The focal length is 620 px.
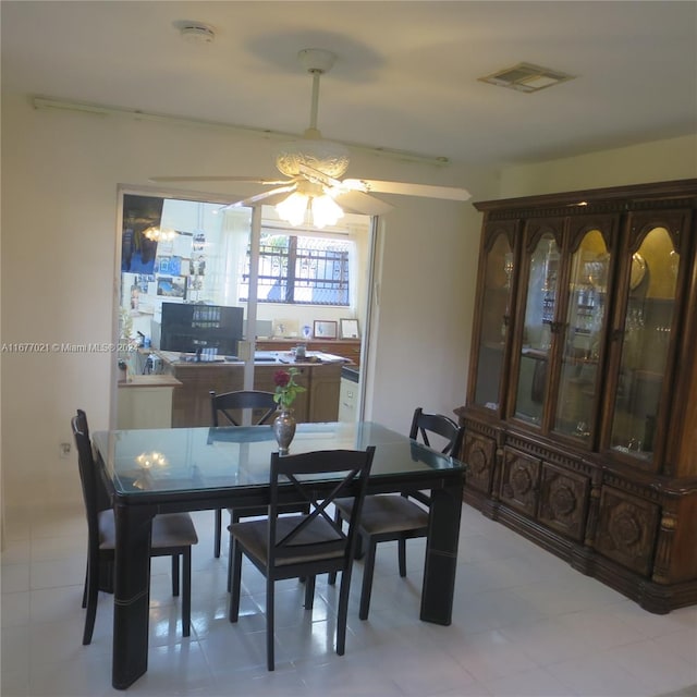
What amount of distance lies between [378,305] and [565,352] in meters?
1.46

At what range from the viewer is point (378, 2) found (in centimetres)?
205

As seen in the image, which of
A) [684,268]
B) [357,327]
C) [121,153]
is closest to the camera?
[684,268]

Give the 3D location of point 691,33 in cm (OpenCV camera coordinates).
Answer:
(119, -109, 214)

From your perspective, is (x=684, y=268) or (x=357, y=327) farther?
(x=357, y=327)

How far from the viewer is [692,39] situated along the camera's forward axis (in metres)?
2.20

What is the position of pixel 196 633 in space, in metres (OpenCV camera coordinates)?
(-0.66, 1.24, 2.69)

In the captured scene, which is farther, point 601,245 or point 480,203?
point 480,203

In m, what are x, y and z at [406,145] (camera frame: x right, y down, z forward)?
(0.40, -1.38, 4.20)

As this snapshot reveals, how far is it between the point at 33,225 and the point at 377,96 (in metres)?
2.21

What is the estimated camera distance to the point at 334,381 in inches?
252

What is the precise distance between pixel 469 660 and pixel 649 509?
4.18ft

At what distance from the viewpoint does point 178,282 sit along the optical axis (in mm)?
4250

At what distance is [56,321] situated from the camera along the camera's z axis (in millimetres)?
3846

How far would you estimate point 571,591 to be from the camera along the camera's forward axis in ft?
10.9

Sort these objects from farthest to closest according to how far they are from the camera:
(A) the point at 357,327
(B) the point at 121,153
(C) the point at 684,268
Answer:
(A) the point at 357,327
(B) the point at 121,153
(C) the point at 684,268

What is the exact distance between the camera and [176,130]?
3.95 m

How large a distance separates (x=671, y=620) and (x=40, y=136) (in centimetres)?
436

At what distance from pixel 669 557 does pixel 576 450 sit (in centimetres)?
74

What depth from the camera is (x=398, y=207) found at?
4.65 metres

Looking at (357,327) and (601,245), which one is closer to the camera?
(601,245)

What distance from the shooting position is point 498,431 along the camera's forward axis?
13.8 ft

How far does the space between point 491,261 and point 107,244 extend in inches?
102
